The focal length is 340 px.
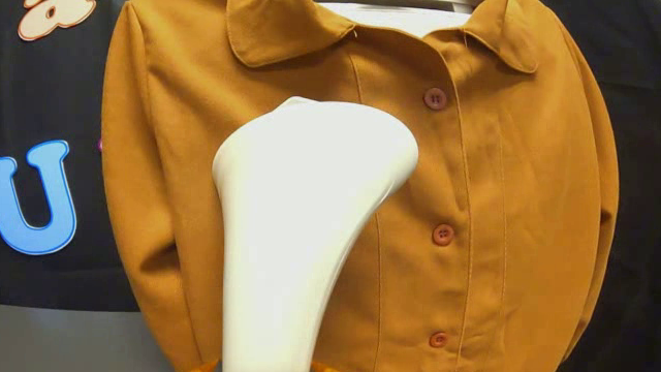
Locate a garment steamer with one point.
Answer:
[288,246]

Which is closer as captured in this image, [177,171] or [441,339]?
[177,171]

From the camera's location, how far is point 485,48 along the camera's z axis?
0.217m

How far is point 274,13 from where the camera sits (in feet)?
0.629

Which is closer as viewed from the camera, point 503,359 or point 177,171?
point 177,171

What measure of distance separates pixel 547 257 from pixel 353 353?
0.193 meters

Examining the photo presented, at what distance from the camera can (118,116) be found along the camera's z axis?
8.00 inches

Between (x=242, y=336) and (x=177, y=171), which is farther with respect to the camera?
(x=177, y=171)

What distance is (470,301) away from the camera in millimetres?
237

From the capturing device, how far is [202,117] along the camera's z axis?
8.10 inches

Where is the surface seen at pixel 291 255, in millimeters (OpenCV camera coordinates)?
(-13, 28, 114)

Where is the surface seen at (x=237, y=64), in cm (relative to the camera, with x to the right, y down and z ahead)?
(-5.8, -9.4, 20.6)

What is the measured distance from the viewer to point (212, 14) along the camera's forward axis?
0.669 feet

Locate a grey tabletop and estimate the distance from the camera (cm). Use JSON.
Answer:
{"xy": [30, 370], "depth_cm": 20.9}

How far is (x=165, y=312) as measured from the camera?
21.0 centimetres

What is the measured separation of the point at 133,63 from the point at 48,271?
2.775 ft

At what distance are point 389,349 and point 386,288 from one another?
0.061 m

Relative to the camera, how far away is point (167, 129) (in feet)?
0.668

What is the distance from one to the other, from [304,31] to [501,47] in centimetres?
15.2

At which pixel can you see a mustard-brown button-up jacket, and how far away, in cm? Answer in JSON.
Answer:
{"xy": [484, 174], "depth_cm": 23.2}
